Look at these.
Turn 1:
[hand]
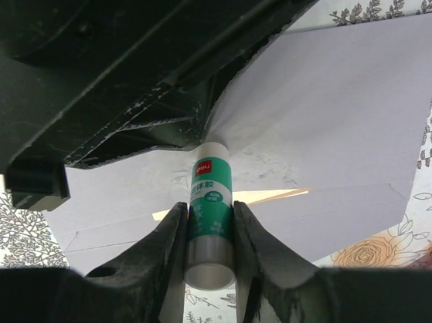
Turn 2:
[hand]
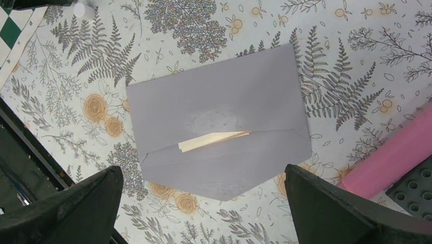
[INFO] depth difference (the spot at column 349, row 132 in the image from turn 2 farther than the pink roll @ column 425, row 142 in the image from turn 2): 2.0 in
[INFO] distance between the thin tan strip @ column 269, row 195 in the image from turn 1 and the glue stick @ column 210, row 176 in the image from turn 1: 2.4 in
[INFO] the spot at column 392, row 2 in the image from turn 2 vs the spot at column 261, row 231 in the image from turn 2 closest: the spot at column 392, row 2 in the image from turn 2
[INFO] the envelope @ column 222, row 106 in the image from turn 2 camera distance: 13.7 in
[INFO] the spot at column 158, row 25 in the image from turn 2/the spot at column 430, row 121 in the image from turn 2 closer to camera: the spot at column 430, row 121 in the image from turn 2
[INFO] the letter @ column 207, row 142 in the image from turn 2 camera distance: 13.9 in
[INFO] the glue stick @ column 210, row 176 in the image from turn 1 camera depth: 6.0 in
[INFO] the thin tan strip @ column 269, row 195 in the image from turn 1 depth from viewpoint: 7.9 in
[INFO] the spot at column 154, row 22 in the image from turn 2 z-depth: 14.5 in
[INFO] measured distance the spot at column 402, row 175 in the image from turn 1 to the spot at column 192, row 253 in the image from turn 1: 5.8 in
